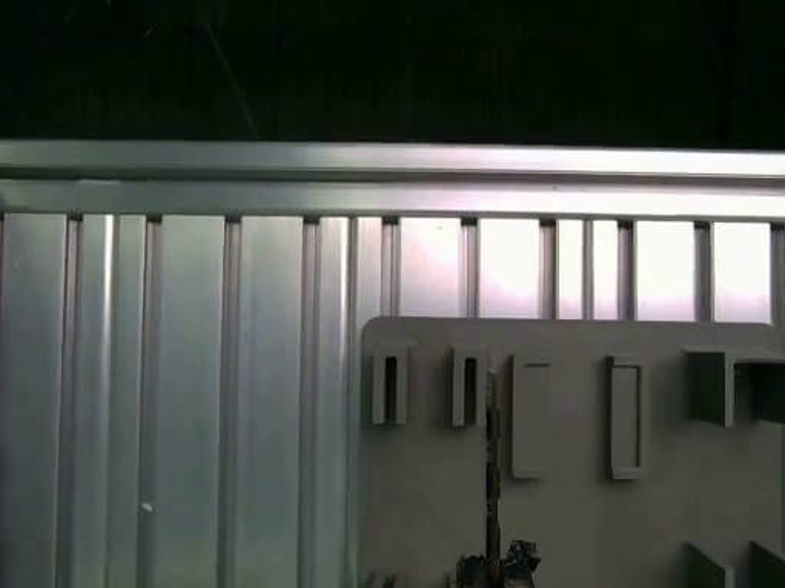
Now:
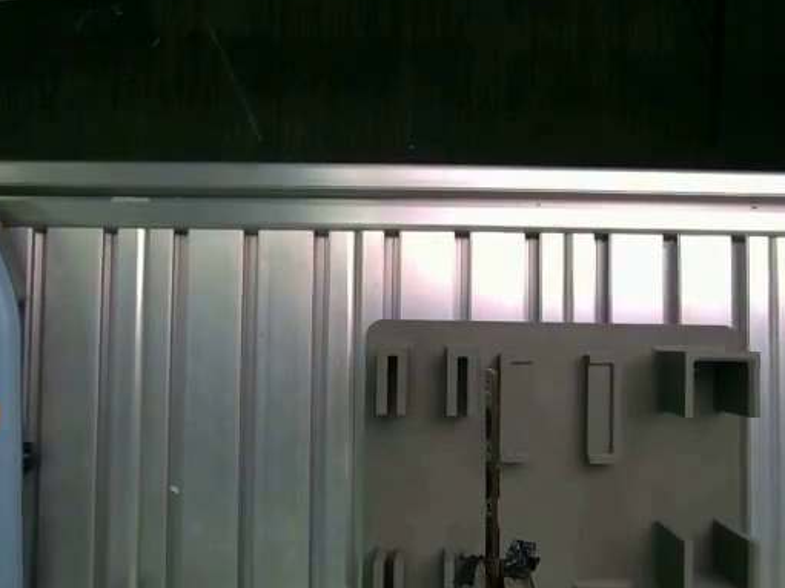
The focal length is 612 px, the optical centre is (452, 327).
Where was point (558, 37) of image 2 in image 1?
[563, 28]
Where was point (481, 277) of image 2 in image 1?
[491, 268]
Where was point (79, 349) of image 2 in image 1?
[39, 349]
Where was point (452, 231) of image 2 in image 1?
[458, 217]
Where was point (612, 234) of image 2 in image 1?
[637, 221]
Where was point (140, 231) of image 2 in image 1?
[108, 217]
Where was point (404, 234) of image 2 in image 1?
[404, 220]
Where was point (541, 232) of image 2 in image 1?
[558, 219]
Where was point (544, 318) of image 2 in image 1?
[561, 315]
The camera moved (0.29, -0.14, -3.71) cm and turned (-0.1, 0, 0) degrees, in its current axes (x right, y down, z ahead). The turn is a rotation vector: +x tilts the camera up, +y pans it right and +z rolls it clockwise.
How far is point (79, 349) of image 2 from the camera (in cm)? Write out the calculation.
In image 1: (39, 349)
Lens distortion: small
With the camera's turn undone = (39, 349) rotated by (0.1, 0, 0) degrees = (39, 348)
Parallax in x = 39 - 79 = -40 px
Pixels from centre = 39 - 452 = -413 px
Depth = (focal length * move right - pixels from centre * move ahead) / parallax = (612 * 0.29 - (-413) * (-3.71)) / (-40) = (177.48 - 1532.23) / (-40) = -1354.75 / (-40) = 33.9 cm
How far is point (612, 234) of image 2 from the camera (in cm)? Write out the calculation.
In image 1: (637, 221)
Lens distortion: small
With the camera's turn undone = (637, 221) rotated by (0.1, 0, 0) degrees = (637, 220)
Parallax in x = 637 - 612 = 25 px
Pixels from centre = 637 - 452 = 185 px
Depth = (focal length * move right - pixels from centre * move ahead) / parallax = (612 * 0.29 - 185 * (-3.71)) / 25 = (177.48 - (-686.35)) / 25 = 863.83 / 25 = 34.6 cm
